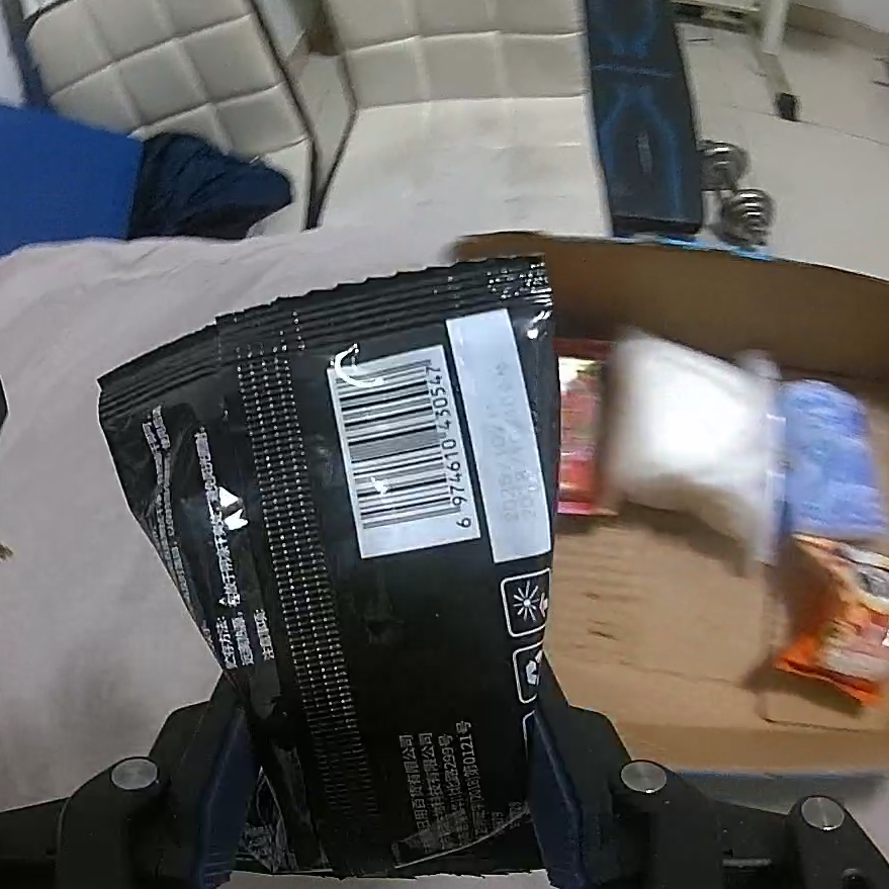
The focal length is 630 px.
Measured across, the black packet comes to 0.060 m.
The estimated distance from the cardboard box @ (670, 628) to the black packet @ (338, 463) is 0.309 m.
